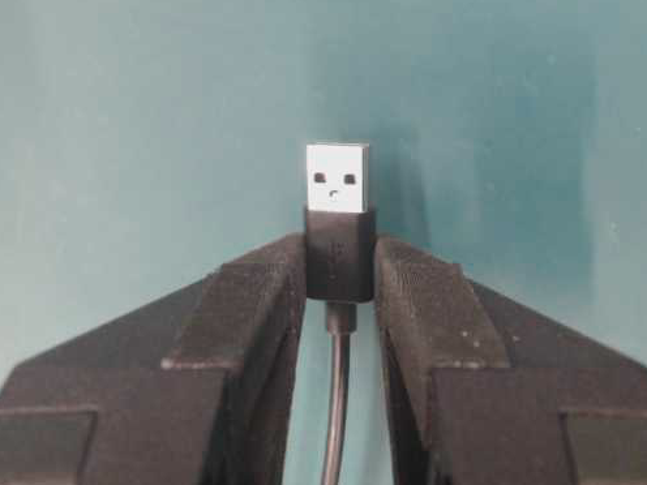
Seen from the camera, pixel (560, 47) lies at a depth of 16 cm.
The distance between the lens and the USB at (338, 191) is 16 cm.
The Euclidean distance from pixel (25, 55) to pixel (228, 157) measures 5 cm.
The range from the camera to pixel (440, 80) is 17 cm.
Measured in 3D, the distance from pixel (243, 153) to pixel (193, 174) is 1 cm.
